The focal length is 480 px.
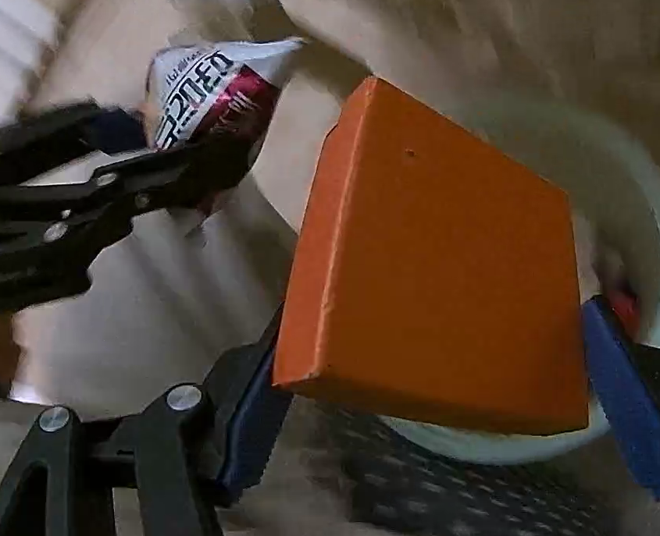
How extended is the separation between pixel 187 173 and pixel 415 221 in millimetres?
80

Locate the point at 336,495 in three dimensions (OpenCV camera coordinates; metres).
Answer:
(-0.003, 0.123, 0.240)

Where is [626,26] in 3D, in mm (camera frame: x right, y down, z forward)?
(129, -106, 162)

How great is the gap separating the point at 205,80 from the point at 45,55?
293.6 centimetres

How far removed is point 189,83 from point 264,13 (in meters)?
0.342

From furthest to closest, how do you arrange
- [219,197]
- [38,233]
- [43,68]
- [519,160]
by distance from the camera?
[43,68] → [519,160] → [219,197] → [38,233]

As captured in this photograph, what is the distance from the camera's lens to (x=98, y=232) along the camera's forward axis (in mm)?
124

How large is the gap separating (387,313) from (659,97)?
21.9 cm

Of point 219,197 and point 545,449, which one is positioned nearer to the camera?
point 219,197

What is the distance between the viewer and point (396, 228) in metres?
0.089

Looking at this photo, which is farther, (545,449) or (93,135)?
(545,449)

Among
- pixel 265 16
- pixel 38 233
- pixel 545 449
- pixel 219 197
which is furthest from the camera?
pixel 265 16

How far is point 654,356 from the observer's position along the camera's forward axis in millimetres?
78

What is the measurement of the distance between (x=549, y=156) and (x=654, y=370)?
0.292 meters

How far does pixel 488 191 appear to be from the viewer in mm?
102

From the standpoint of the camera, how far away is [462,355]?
8.9 cm

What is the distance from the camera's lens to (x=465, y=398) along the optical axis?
0.087 metres

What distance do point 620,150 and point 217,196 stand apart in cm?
24.4

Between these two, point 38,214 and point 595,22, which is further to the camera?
point 595,22

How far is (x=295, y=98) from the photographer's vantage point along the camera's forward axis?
80.3cm

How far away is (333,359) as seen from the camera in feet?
0.250

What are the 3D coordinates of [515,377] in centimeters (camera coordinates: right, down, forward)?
(3.7, 2.4, 9.4)

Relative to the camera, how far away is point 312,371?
0.076m
